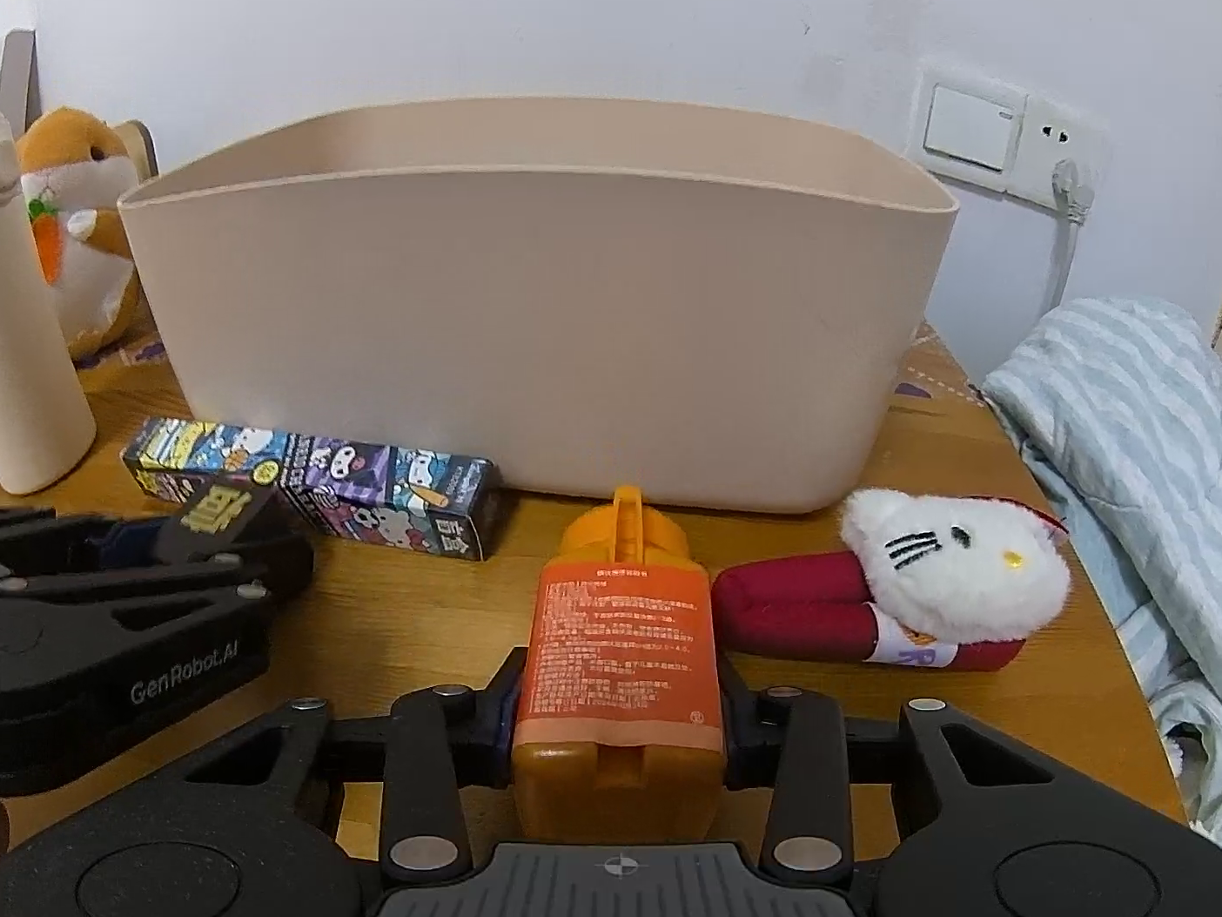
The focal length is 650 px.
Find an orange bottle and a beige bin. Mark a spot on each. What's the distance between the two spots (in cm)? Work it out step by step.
Orange bottle: pixel (620, 718), depth ≈ 9.6 cm
Beige bin: pixel (682, 302), depth ≈ 16.0 cm
Offset in the image plane ≈ 8.7 cm
Depth offset = 16.0 - 9.6 = 6.4 cm
Straight-line distance = sqrt(offset in the image plane^2 + depth offset^2) = sqrt(8.7^2 + 6.4^2) = 10.8 cm
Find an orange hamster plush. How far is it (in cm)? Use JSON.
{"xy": [92, 259], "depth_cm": 27.4}
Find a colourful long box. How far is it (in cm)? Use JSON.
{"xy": [431, 502], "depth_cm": 19.0}
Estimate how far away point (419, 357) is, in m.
0.18
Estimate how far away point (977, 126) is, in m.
0.36
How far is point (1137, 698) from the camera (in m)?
0.17
